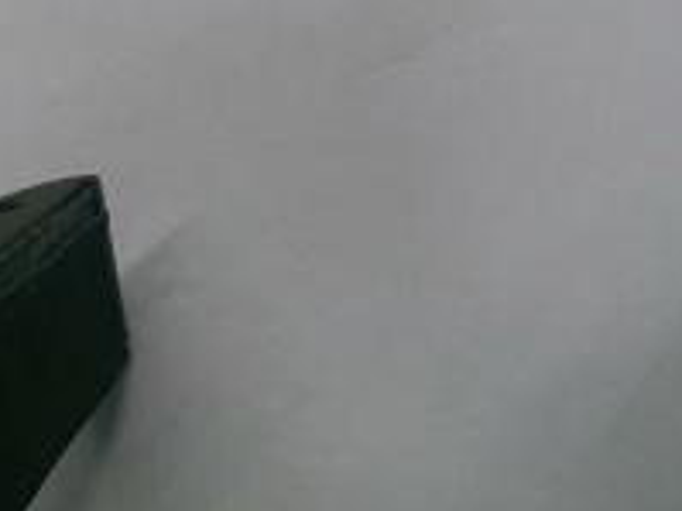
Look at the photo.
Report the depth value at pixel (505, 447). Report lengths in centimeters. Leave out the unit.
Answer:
9.0
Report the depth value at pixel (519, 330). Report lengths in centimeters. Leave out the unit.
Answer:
9.5
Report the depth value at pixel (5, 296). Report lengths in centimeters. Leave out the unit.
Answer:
7.0
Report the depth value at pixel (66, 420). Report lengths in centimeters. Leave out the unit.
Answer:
8.0
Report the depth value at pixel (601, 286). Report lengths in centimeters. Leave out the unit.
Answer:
9.6
